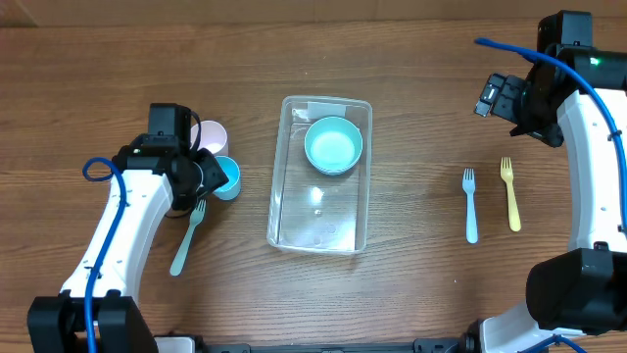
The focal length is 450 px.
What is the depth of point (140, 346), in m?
0.43
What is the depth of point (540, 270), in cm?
49.4
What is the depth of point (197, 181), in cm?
70.2
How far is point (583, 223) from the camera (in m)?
0.45
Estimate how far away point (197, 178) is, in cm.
70.0
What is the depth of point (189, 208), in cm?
76.8
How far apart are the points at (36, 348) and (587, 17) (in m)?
0.71
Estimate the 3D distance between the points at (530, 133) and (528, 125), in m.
0.02
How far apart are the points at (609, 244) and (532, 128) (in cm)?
28.9
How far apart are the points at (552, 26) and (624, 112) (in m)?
0.17
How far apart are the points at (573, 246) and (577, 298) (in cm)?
5.2
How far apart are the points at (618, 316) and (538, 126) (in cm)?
30.7
